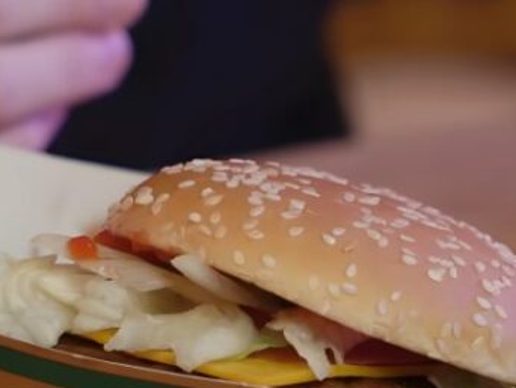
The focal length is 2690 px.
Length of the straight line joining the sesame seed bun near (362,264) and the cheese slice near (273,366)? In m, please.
0.032 meters.
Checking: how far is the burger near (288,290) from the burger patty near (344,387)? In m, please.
0.028 meters.
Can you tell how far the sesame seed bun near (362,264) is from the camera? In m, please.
0.634 meters.
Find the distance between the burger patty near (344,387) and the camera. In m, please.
0.638 meters.
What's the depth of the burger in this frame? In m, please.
0.629 meters.
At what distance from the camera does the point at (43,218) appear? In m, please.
0.779 meters.
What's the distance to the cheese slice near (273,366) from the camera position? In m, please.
0.634 meters.
